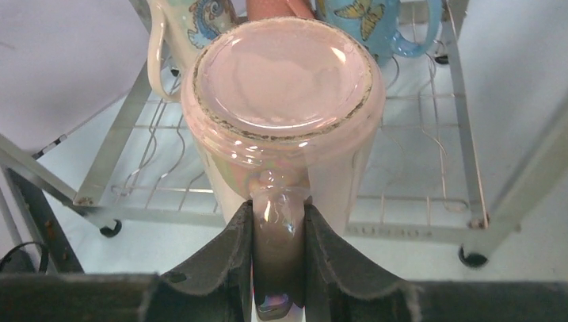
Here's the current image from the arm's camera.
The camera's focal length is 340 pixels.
Report the depth value at the surface at (66, 2). [m]
Answer: 0.479 meters
Does the surface at (352, 262) lie farther from the camera than the surface at (83, 146)? (Y/N)
Answer: N
Can you tell how far the surface at (33, 172) is from the camera (m)?
Answer: 0.289 meters
Can you tell how far the surface at (379, 156) is from the camera (m)?
Answer: 0.378 meters
Find the depth of the surface at (365, 192). [m]
Answer: 0.356 meters
